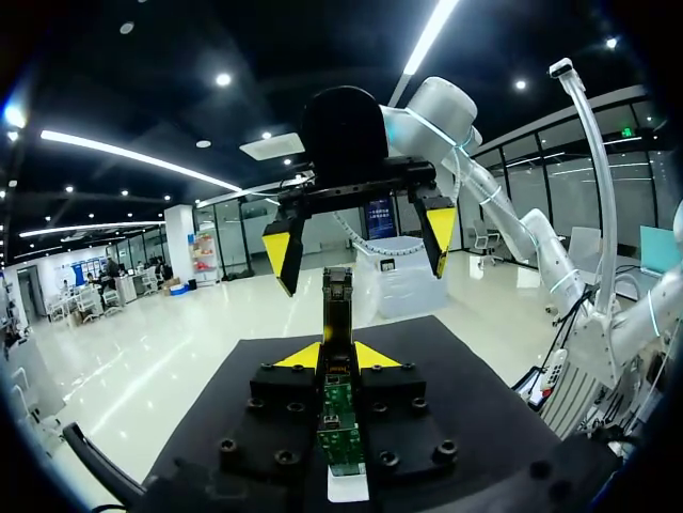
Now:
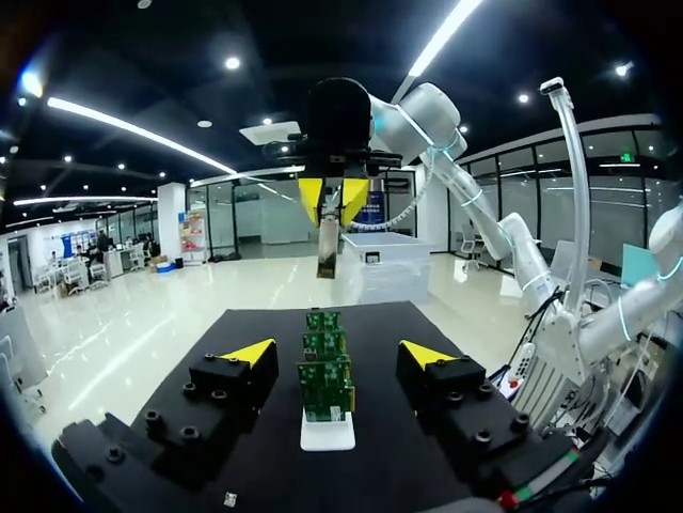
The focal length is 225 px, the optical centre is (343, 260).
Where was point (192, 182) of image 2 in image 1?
[198, 202]
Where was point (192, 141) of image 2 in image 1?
[193, 162]
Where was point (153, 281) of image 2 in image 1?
[167, 304]
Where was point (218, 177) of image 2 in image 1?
[224, 196]
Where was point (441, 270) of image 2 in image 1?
[457, 270]
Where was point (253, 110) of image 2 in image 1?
[251, 126]
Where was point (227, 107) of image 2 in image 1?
[224, 125]
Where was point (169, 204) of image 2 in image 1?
[177, 226]
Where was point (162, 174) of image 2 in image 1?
[167, 197]
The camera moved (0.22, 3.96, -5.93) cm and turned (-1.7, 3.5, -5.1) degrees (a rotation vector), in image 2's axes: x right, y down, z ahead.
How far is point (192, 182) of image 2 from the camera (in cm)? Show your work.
In image 1: (198, 202)
Lens distortion: too large to triangulate
Estimated depth ≈ 517.0 cm
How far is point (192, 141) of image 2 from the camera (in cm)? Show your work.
In image 1: (193, 162)
Lens distortion: too large to triangulate
Estimated depth ≈ 304.0 cm
